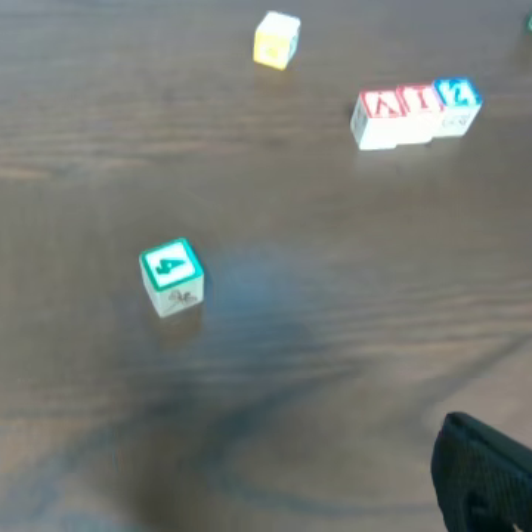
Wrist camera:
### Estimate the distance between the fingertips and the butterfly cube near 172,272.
approximately 0.180 m

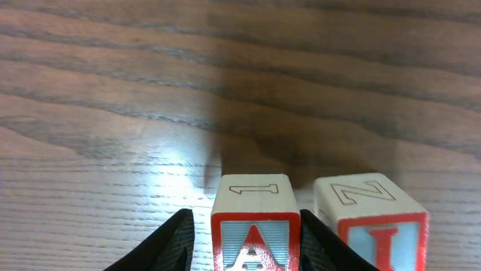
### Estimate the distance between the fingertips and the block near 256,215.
approximately 0.018 m

